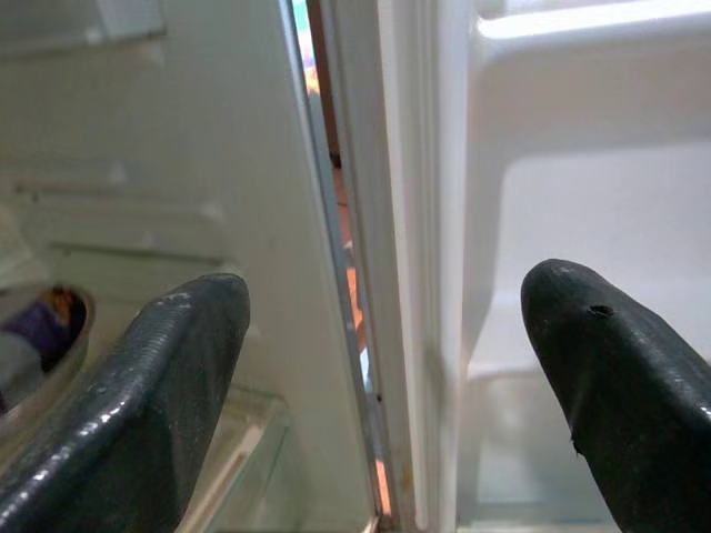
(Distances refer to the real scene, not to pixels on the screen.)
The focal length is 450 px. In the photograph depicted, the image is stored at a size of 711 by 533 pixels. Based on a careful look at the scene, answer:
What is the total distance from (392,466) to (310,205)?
324mm

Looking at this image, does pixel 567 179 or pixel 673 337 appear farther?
pixel 567 179

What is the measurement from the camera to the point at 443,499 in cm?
37.8

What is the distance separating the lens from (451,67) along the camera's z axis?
18.3 centimetres

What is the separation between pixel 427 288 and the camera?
26.3 cm

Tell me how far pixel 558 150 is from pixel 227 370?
0.262m

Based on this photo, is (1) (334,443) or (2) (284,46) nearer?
(2) (284,46)

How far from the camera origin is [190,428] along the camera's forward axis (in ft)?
0.230

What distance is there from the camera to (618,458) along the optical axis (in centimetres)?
7.0

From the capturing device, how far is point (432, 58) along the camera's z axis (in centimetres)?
18.7

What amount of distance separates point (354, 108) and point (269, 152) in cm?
7.6

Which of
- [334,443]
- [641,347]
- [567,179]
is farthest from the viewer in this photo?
[334,443]

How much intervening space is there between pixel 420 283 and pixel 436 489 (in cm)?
21.7

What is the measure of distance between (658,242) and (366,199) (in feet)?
0.674

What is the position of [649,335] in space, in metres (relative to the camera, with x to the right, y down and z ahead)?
(0.043, 0.010, 0.066)

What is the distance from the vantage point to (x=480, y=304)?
0.345m

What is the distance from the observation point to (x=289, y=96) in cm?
28.4

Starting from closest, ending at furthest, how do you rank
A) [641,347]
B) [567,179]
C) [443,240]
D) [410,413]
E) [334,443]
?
[641,347]
[443,240]
[567,179]
[410,413]
[334,443]

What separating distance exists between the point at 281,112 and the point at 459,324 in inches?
6.91

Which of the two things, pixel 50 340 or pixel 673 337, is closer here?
pixel 673 337

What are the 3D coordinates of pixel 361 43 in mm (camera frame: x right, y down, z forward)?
(2, -124, 253)

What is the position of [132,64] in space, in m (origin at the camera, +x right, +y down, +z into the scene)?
(-0.154, -0.136, 0.306)

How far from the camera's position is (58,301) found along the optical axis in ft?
1.051
